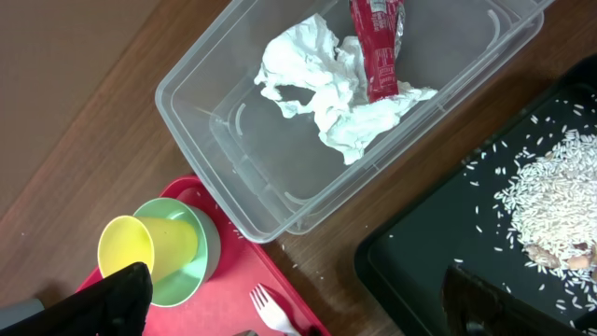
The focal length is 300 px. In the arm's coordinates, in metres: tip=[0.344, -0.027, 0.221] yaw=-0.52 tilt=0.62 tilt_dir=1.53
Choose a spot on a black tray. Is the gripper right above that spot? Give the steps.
Black tray: pixel (405, 256)
Where the gripper would land: (367, 225)
Error right in the picture ≈ 0.036 m
Error up in the picture ≈ -0.029 m
Picture right, in the arm's axes = (cos(yaw), sin(yaw)) = (cos(-0.52), sin(-0.52)) = (0.868, -0.497)
Picture up, in the arm's axes = (-sin(yaw), cos(yaw)) = (0.497, 0.868)
Move = error right * picture right + error up * picture up = 0.036 * (0.868, -0.497) + (-0.029) * (0.497, 0.868) = (0.017, -0.043) m
Goal = tip + move = (0.344, -0.027) + (0.017, -0.043) = (0.361, -0.070) m
Length of the move = sqrt(0.017^2 + (-0.043)^2) = 0.046 m
Lined up (within 0.02 m)? 0.046 >= 0.02, so no
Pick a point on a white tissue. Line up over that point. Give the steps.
White tissue: pixel (305, 63)
Where the gripper would land: (367, 225)
Error right in the picture ≈ -0.048 m
Error up in the picture ≈ 0.152 m
Picture right, in the arm's axes = (cos(yaw), sin(yaw)) = (cos(-0.52), sin(-0.52)) = (0.868, -0.497)
Picture up, in the arm's axes = (-sin(yaw), cos(yaw)) = (0.497, 0.868)
Move = error right * picture right + error up * picture up = -0.048 * (0.868, -0.497) + 0.152 * (0.497, 0.868) = (0.034, 0.156) m
Goal = tip + move = (0.344, -0.027) + (0.034, 0.156) = (0.378, 0.129) m
Length of the move = sqrt(0.034^2 + 0.156^2) = 0.160 m
Lined up already (within 0.02 m)? 0.160 >= 0.02, so no
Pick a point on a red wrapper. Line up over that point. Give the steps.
Red wrapper: pixel (374, 13)
Where the gripper would land: (367, 225)
Error right in the picture ≈ 0.015 m
Error up in the picture ≈ 0.209 m
Picture right, in the arm's axes = (cos(yaw), sin(yaw)) = (cos(-0.52), sin(-0.52)) = (0.868, -0.497)
Picture up, in the arm's axes = (-sin(yaw), cos(yaw)) = (0.497, 0.868)
Move = error right * picture right + error up * picture up = 0.015 * (0.868, -0.497) + 0.209 * (0.497, 0.868) = (0.117, 0.174) m
Goal = tip + move = (0.344, -0.027) + (0.117, 0.174) = (0.461, 0.147) m
Length of the move = sqrt(0.117^2 + 0.174^2) = 0.210 m
Lined up already (within 0.02 m)? 0.210 >= 0.02, so no
